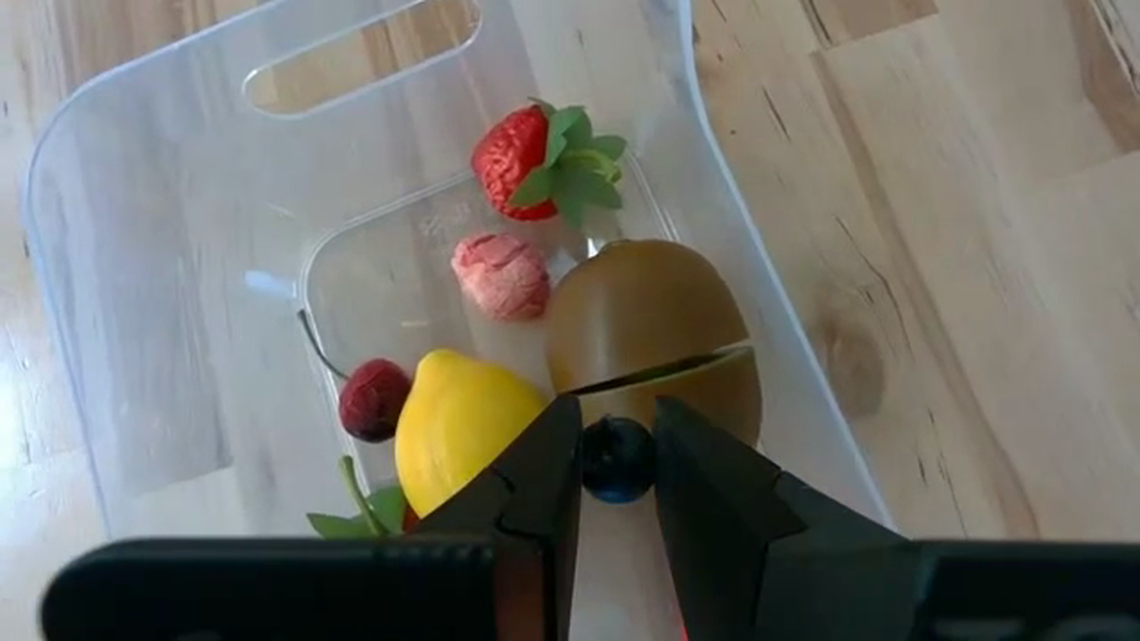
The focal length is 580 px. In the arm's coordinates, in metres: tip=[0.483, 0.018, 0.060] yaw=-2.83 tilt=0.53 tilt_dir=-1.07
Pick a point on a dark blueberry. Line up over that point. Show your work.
Dark blueberry: pixel (618, 451)
Going straight down, the gripper lands at: (627, 427)
Offset right in the picture ≈ -0.001 m
Offset up in the picture ≈ -0.004 m
Picture right, in the arm's axes = (cos(yaw), sin(yaw)) = (cos(-2.83), sin(-2.83)) = (-0.952, -0.307)
Picture up, in the arm's axes = (-sin(yaw), cos(yaw)) = (0.307, -0.952)
Move = offset right × picture right + offset up × picture up = -0.001 × (-0.952, -0.307) + (-0.004) × (0.307, -0.952) = (0.000, 0.004) m
Goal = tip + move = (0.483, 0.018) + (0.000, 0.004) = (0.483, 0.022) m
Distance to move = √(0.000² + 0.004²) = 0.004 m
Lined up already (within 0.02 m)? 0.004 < 0.02, so yes
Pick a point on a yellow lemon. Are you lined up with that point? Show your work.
Yellow lemon: pixel (472, 406)
Going straight down, the gripper lands at: (627, 427)
Offset right in the picture ≈ -0.038 m
Offset up in the picture ≈ 0.005 m
Picture right, in the arm's axes = (cos(yaw), sin(yaw)) = (cos(-2.83), sin(-2.83)) = (-0.952, -0.307)
Picture up, in the arm's axes = (-sin(yaw), cos(yaw)) = (0.307, -0.952)
Move = offset right × picture right + offset up × picture up = -0.038 × (-0.952, -0.307) + 0.005 × (0.307, -0.952) = (0.038, 0.007) m
Goal = tip + move = (0.483, 0.018) + (0.038, 0.007) = (0.521, 0.025) m
Distance to move = √(0.038² + 0.007²) = 0.039 m
Lined up (within 0.02 m)? 0.039 ≥ 0.02, so no
